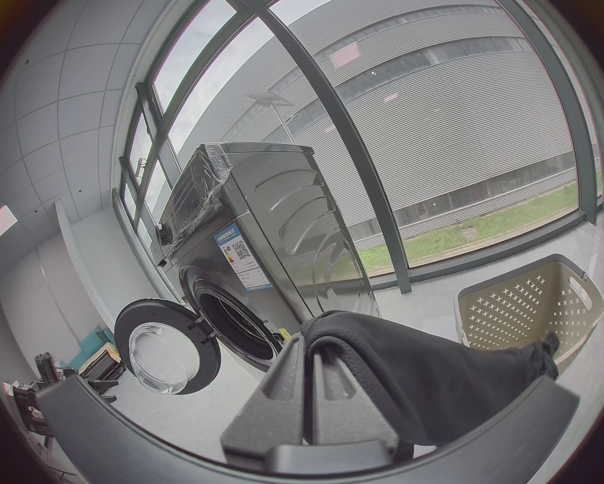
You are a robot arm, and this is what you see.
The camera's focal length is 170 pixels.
Q: How much farther into the scene does the surface at <288, 126> lie than the surface at <195, 205>? (in inches) A rough figure will do.
A: 25
Q: Does the surface at <221, 138> fall at a range of less than 20 inches from the camera?
A: No.
Q: Quick check: how far is the surface at <229, 225> from the surface at <155, 206>? (in inches) A rough figure will do.
A: 106
Q: What distance is the surface at <155, 206> from the camera at? (in inches) A rough figure will do.
A: 77
Q: Could you check if the surface at <340, 166> is closer to the camera than 20 inches?
A: No.
Q: what is distance of the surface at <367, 283> to the camera
(in inches) A rough figure will do.
A: 23
Q: Straight-line distance, the surface at <195, 205> to the surface at <340, 166>? (in inches) A rough figure will do.
A: 31
Q: How far does the surface at <229, 225> lie from the point of view of this shot? (in inches) A rough figure will do.
A: 9
